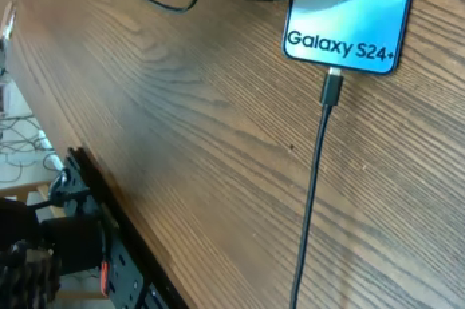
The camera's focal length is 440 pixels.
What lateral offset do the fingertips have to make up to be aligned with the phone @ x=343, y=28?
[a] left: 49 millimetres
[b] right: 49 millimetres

[b] right: 49 millimetres

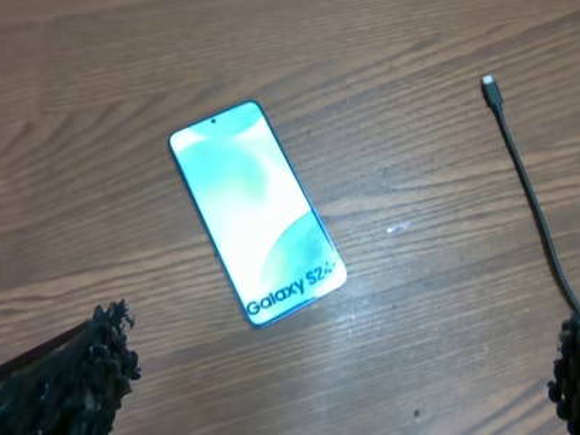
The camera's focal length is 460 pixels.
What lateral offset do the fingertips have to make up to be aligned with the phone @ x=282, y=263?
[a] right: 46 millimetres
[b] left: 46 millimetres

[b] left: 46 millimetres

